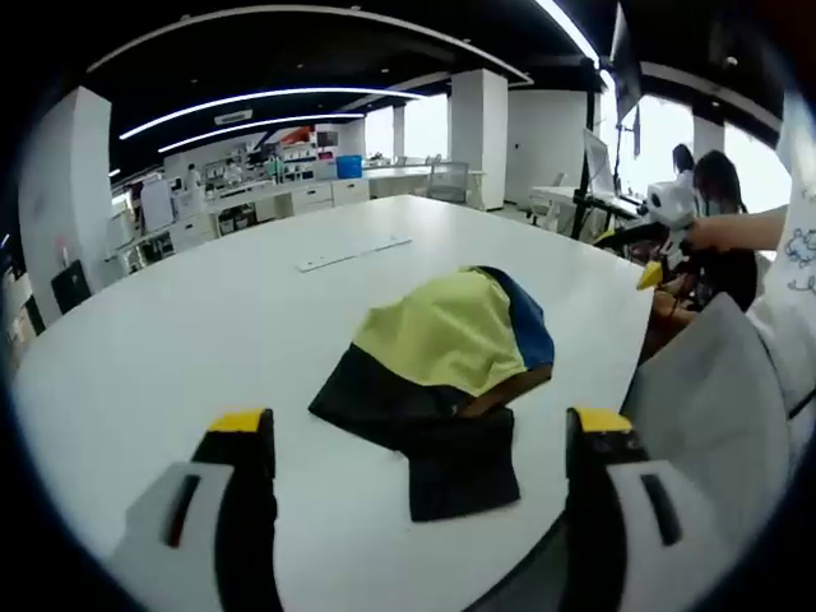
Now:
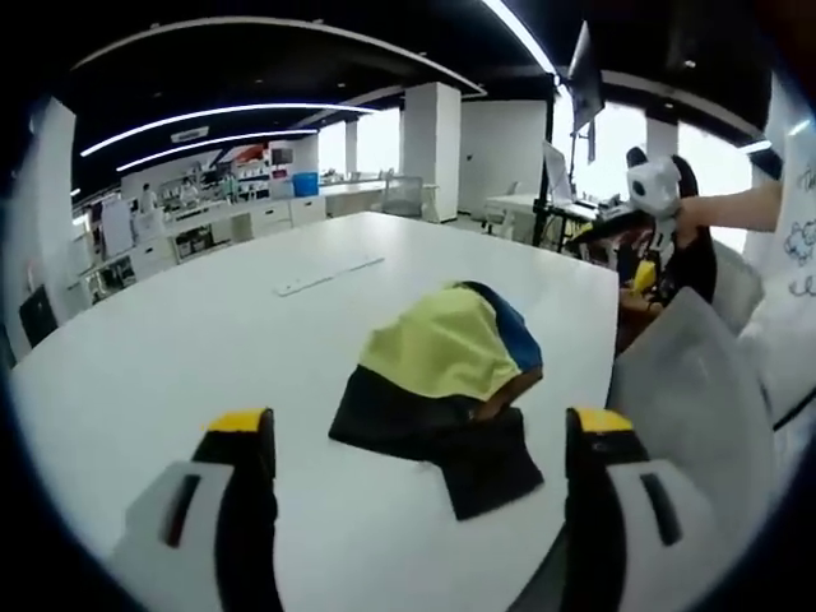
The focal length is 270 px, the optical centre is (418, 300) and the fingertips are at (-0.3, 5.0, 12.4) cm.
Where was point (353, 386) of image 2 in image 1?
[343, 365]
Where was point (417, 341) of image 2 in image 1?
[416, 323]
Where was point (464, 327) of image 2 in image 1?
[469, 313]
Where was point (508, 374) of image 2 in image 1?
[510, 369]
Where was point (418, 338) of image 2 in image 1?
[418, 321]
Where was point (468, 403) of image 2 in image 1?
[456, 396]
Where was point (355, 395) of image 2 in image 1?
[343, 374]
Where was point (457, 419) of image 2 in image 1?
[438, 412]
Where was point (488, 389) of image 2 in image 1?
[483, 384]
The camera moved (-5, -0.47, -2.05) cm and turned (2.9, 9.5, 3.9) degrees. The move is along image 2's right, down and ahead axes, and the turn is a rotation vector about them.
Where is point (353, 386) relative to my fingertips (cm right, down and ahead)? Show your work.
Match in image 1: (343, 365)
Lens distortion: small
Without the rotation = (343, 365) rotated by (-2.9, -9.5, -3.9) degrees = (296, 391)
Disparity in x = 296 - 353 = -57 px
Pixels from centre = 296 - 418 = -122 px
Depth = (focal length · move right - pixels from centre · move ahead) / disparity = (270 · (-5) - (-122) · (-2.05)) / (-57) = (-1350 - 250.1) / (-57) = -1600.1 / (-57) = 28.1 cm
Right of the camera ≈ -7.1 cm
Down from the camera ≈ 9.6 cm
From the fingertips = (right, down, depth) - fingertips = (-7.1, 9.6, 28.1) - (-0.3, 5.0, 12.4) = (-6.8, 4.6, 15.7) cm
Would closing now pinch that exact spot? no
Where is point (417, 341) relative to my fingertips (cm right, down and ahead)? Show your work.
Match in image 1: (416, 323)
Lens distortion: small
Without the rotation = (416, 323) rotated by (-2.9, -9.5, -3.9) degrees = (373, 339)
Disparity in x = 373 - 417 = -44 px
Pixels from centre = 373 - 418 = -45 px
Depth = (focal length · move right - pixels from centre · move ahead) / disparity = (270 · (-5) - (-45) · (-2.05)) / (-44) = (-1350 - 92.25) / (-44) = -1442.25 / (-44) = 32.8 cm
Right of the camera = (x - centre x) · depth / focal length = (417 - 418) · 32.8 / 270 = -0.1 cm
Down from the camera = (y - centre y) · depth / focal length = (341 - 300) · 32.8 / 270 = 5.0 cm
From the fingertips = (right, down, depth) - fingertips = (-0.1, 5.0, 32.8) - (-0.3, 5.0, 12.4) = (0.2, 0.0, 20.4) cm
Would closing now pinch that exact spot? no
